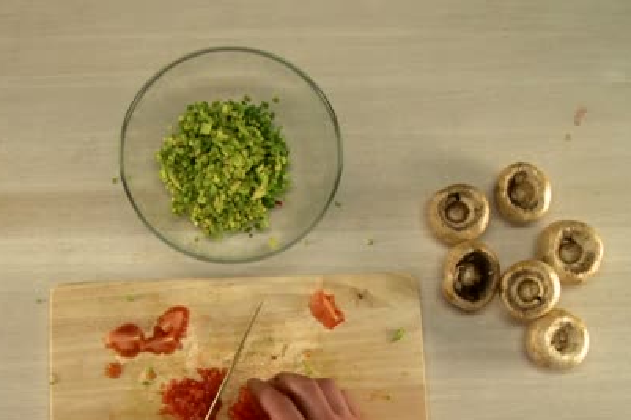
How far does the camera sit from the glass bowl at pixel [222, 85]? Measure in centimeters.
Somewhere near 82.9 centimeters.
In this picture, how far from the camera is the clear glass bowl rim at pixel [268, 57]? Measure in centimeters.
Estimated at 82.5 centimeters.
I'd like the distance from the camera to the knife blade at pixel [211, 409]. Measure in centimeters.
Close to 77.7 centimeters.
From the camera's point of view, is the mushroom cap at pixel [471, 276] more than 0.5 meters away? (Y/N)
Y
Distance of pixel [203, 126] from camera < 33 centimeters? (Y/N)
N
